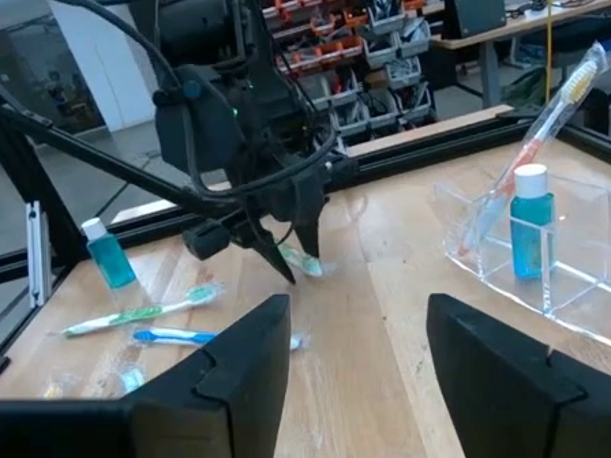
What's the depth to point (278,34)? ~2.107 m
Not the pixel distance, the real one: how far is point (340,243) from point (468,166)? ~0.224 m
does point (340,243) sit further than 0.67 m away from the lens no
